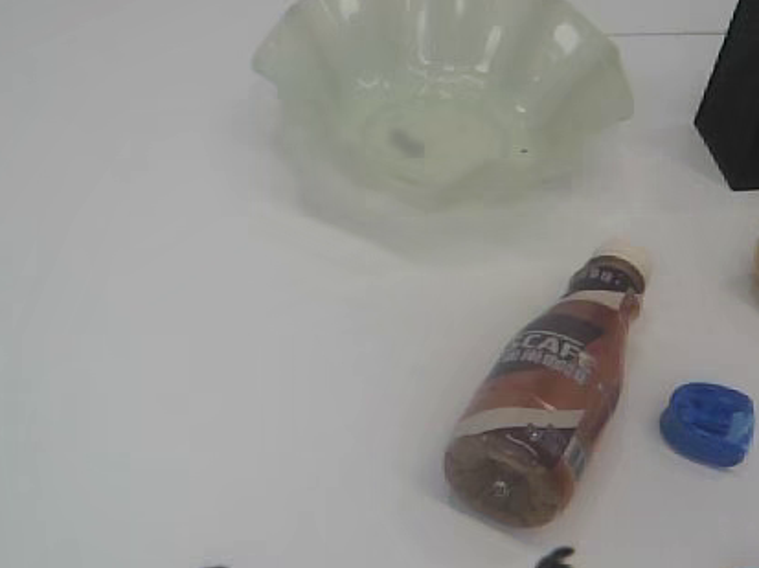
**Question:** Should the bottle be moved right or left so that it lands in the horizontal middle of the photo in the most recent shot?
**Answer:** left

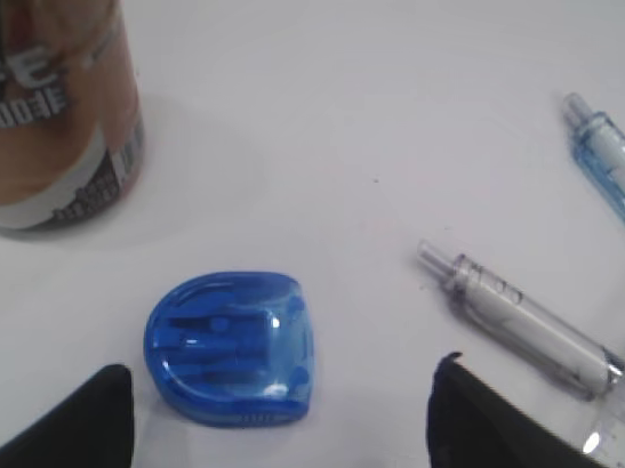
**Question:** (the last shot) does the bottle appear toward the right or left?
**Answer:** left

